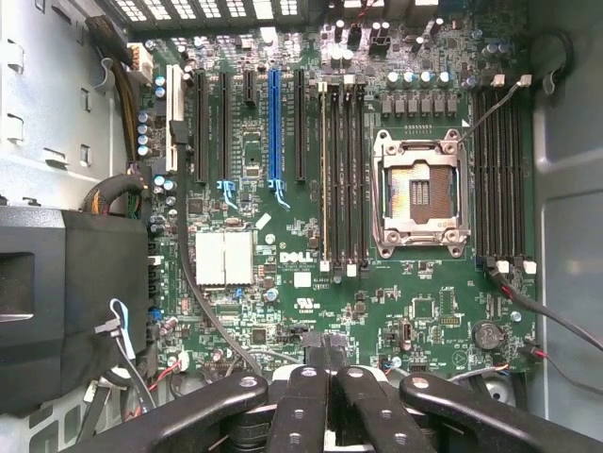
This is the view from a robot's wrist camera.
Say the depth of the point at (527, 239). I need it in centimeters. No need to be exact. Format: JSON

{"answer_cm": 29}

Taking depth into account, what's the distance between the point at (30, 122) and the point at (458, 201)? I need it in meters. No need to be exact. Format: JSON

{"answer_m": 0.29}

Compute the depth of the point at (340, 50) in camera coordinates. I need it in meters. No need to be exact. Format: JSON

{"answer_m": 0.30}

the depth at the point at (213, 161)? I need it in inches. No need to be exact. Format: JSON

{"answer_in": 12}

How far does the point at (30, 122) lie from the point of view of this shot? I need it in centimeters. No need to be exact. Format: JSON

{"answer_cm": 20}

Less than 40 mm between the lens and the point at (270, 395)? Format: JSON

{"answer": false}

